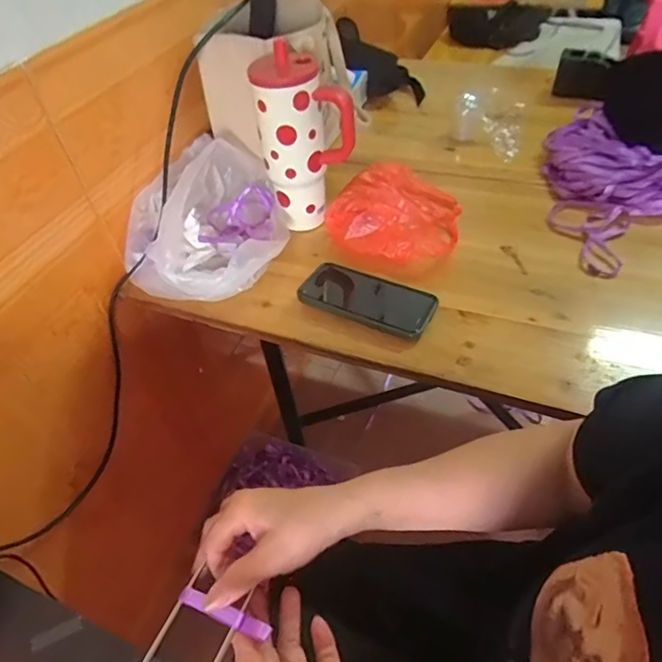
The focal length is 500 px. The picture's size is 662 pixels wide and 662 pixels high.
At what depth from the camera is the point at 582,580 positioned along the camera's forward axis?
297mm

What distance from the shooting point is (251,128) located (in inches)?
28.20

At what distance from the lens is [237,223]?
715 millimetres

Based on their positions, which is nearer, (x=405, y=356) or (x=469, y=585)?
(x=469, y=585)

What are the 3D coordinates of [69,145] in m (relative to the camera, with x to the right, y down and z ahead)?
(-0.302, -0.215, 0.575)

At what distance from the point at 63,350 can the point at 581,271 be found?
0.661 m

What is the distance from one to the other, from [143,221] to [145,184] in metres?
0.060

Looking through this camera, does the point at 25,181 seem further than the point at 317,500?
Yes

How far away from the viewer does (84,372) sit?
2.205 ft

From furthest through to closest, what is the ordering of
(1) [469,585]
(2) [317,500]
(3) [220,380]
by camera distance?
(3) [220,380] > (1) [469,585] > (2) [317,500]

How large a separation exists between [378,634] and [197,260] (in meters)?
0.489

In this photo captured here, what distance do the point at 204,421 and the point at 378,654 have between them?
0.600m

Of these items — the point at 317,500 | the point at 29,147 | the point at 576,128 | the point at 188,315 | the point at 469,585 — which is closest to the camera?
the point at 317,500

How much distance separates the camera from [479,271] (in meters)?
0.637

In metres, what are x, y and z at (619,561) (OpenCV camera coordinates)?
(0.161, 0.129, 0.276)

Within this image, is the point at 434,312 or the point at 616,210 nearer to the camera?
the point at 434,312

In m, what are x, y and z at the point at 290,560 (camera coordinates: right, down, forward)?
(-0.030, 0.171, 0.370)

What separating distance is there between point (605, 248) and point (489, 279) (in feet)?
0.535

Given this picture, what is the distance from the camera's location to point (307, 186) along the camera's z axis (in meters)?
0.674

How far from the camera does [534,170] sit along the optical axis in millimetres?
798

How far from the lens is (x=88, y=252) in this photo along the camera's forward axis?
635 millimetres

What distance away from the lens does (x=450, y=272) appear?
2.078ft

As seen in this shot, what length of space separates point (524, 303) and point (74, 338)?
0.565 metres
